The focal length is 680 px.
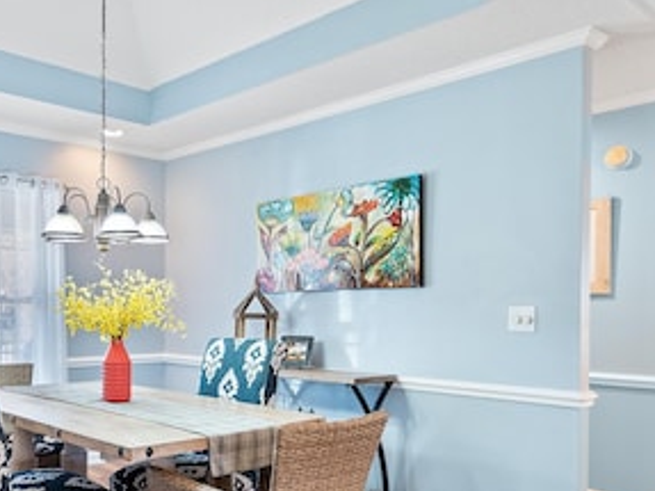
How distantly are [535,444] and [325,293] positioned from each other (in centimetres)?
150

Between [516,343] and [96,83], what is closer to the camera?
[516,343]

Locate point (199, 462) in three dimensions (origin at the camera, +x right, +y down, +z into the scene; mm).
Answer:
(-580, 988, 2960)

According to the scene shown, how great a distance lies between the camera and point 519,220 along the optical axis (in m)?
3.65

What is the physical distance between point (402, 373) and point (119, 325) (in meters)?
1.76

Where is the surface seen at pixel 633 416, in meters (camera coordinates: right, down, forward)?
(1.74, 1.03, 4.33)

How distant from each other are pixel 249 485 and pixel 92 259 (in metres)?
2.82

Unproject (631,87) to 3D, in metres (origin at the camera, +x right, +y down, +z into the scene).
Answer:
(1.66, -0.86, 4.49)

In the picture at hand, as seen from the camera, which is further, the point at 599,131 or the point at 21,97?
the point at 599,131

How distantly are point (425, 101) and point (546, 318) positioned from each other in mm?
1348

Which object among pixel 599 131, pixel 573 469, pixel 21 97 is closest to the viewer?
pixel 573 469

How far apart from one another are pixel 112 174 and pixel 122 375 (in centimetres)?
254

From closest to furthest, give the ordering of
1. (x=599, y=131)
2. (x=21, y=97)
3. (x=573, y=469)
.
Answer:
(x=573, y=469) → (x=21, y=97) → (x=599, y=131)

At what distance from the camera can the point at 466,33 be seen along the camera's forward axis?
348 cm

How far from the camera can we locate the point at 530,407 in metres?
3.51

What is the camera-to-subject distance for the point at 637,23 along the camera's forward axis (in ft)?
11.5

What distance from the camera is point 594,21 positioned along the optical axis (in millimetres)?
3439

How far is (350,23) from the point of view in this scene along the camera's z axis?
12.0 feet

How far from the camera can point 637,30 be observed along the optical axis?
3598 mm

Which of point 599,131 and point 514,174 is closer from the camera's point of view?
point 514,174

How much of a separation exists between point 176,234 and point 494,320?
2654 mm

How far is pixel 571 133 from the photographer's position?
3538 millimetres

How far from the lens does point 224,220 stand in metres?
5.00
